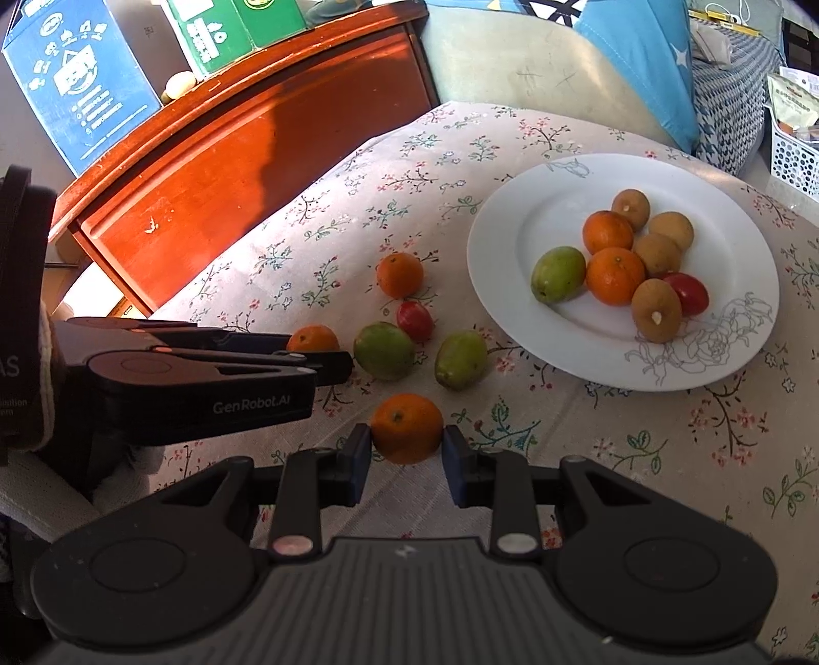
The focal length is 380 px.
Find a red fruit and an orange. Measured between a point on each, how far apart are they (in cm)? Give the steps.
Red fruit: at (413, 317), depth ≈ 21.3 cm
Orange: at (408, 425), depth ≈ 13.3 cm
Difference across the image ≈ 4.4 cm
Depth difference = 21.3 − 13.3 = 8.0 cm
Total distance = √(difference across the image² + depth difference²) = √(4.4² + 8.0²) = 9.1 cm
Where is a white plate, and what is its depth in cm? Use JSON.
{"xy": [541, 208], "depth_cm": 24.5}
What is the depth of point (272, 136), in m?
0.349
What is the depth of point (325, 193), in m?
0.371
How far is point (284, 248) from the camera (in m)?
0.335
